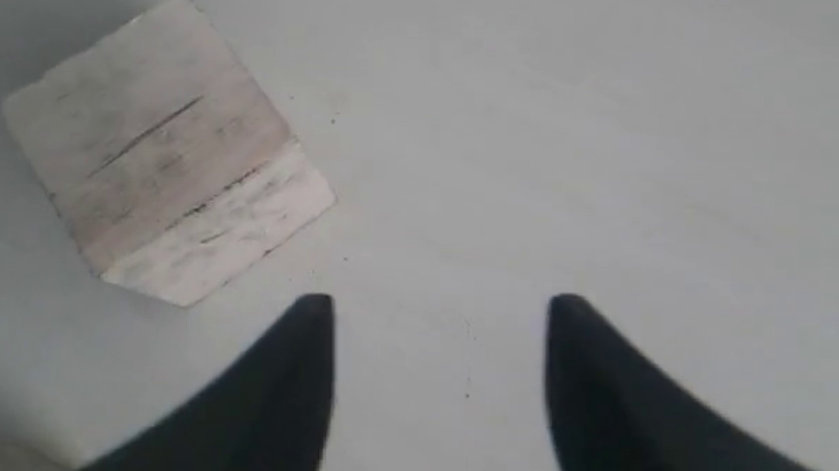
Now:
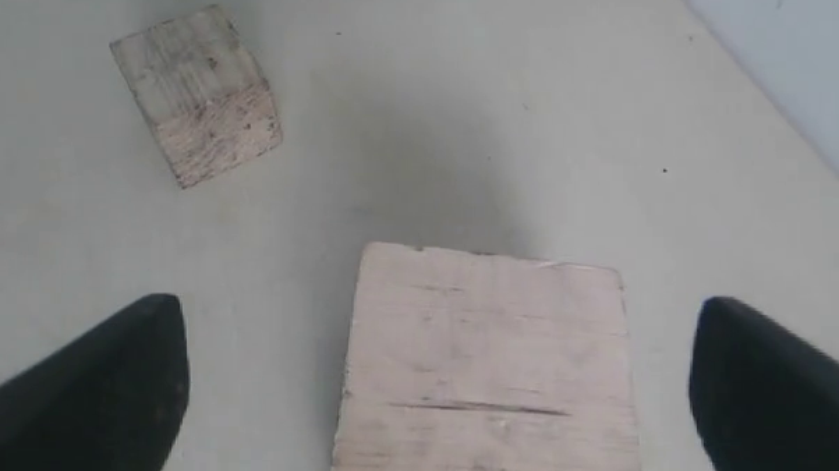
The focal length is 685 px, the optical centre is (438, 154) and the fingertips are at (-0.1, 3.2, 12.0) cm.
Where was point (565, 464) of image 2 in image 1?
[216, 123]
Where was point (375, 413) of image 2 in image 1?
[78, 190]
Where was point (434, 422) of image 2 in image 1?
[120, 166]
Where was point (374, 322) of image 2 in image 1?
[40, 143]
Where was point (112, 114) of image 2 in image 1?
out of view
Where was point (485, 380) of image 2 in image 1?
[138, 118]
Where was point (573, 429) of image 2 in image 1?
[210, 101]
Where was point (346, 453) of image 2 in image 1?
[76, 224]
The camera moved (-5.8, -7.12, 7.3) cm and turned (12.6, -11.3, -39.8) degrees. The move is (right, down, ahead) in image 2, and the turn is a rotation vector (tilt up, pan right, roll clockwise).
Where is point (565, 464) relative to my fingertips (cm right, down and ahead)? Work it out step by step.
Same point in image 1: (216, 123)
Lens distortion: small
Corrected for the turn = (216, 123) rotated by (-12.6, 11.3, 39.8) degrees = (367, 176)
Disparity in y = 176 − 464 = -288 px
Pixels from centre = 176 − 154 = 22 px
Depth = (focal length × move down − pixels from centre × move ahead) / disparity = (685 × (-7.12) − 22 × 7.3) / (-288) = (-4877.2 − 160.6) / (-288) = -5037.8 / (-288) = 17.5 cm
Right of the camera = (x − centre x) × depth / focal length = (565 − 438) × 17.5 / 685 = 3.2 cm
Down from the camera = (y − centre y) × depth / focal length = (464 − 154) × 17.5 / 685 = 7.9 cm
Offset = (right, down, depth) − fingertips = (3.2, 7.9, 17.5) − (-0.1, 3.2, 12.0) = (3.3, 4.7, 5.5) cm
Would the fingertips close on that exact spot? no
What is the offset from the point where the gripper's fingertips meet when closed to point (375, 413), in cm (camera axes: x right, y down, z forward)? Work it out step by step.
Same point in image 1: (78, 190)
Lens distortion: small
Corrected for the turn = (78, 190) rotated by (-12.6, 11.3, 39.8) degrees = (234, 144)
Disparity in y = 144 − 413 = -269 px
Pixels from centre = 144 − 154 = -10 px
Depth = (focal length × move down − pixels from centre × move ahead) / disparity = (685 × (-7.12) − (-10) × 7.3) / (-269) = (-4877.2 − (-73)) / (-269) = -4804.2 / (-269) = 17.9 cm
Right of the camera = (x − centre x) × depth / focal length = (375 − 438) × 17.9 / 685 = -1.6 cm
Down from the camera = (y − centre y) × depth / focal length = (413 − 154) × 17.9 / 685 = 6.8 cm
Offset = (right, down, depth) − fingertips = (-1.6, 6.8, 17.9) − (-0.1, 3.2, 12.0) = (-1.5, 3.6, 5.9) cm
Would the fingertips close on that exact spot? no
